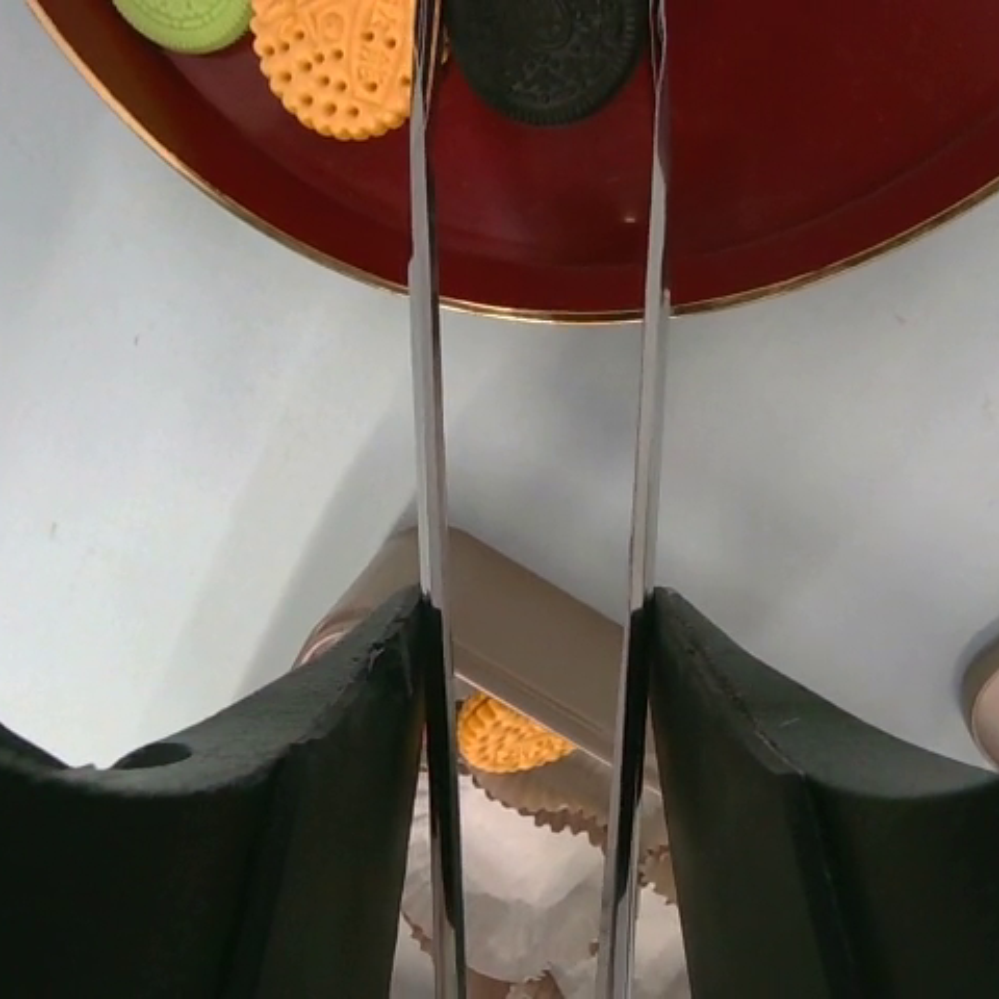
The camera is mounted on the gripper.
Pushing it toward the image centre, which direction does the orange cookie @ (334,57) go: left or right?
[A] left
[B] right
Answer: B
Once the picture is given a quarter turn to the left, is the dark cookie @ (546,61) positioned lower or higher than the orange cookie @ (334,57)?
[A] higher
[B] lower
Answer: A
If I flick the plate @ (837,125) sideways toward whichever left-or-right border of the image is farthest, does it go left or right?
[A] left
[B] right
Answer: A
